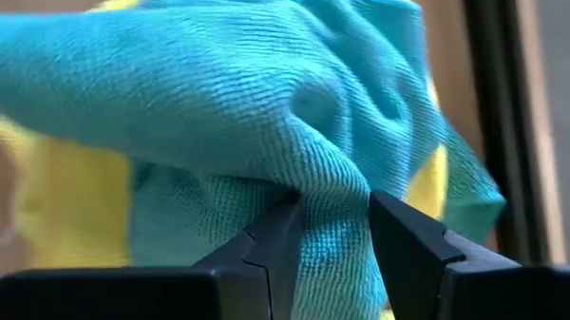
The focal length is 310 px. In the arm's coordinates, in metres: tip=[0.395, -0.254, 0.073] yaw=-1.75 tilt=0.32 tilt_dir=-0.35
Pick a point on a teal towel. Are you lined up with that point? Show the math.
Teal towel: pixel (250, 86)
Going straight down, the gripper lands at: (339, 203)
Error right in the image ≈ -0.028 m
Error up in the image ≈ 0.037 m
Image right, in the arm's axes = (cos(yaw), sin(yaw)) = (cos(-1.75), sin(-1.75)) = (-0.178, -0.984)
Image up, in the arm's axes = (-sin(yaw), cos(yaw)) = (0.984, -0.178)
Move = error right × image right + error up × image up = -0.028 × (-0.178, -0.984) + 0.037 × (0.984, -0.178) = (0.041, 0.021) m
Target = tip + move = (0.395, -0.254) + (0.041, 0.021) = (0.436, -0.233) m
Length of the move = √(0.041² + 0.021²) = 0.046 m
Lined up (within 0.02 m)? 0.046 ≥ 0.02, so no
